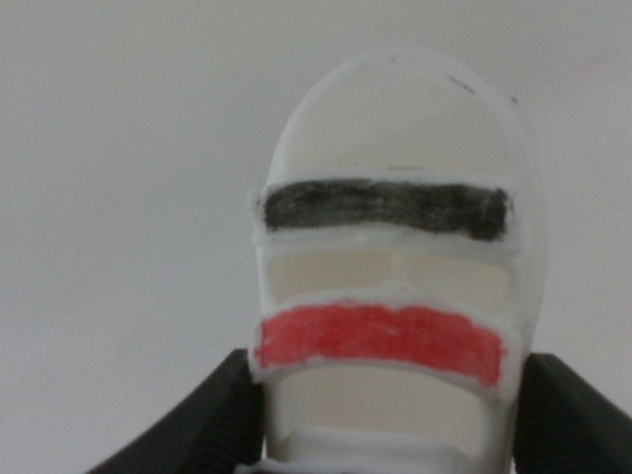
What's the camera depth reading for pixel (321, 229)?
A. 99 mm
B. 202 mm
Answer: A
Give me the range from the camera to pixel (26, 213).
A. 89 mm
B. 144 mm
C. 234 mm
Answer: C
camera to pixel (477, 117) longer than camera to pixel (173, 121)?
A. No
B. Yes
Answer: A
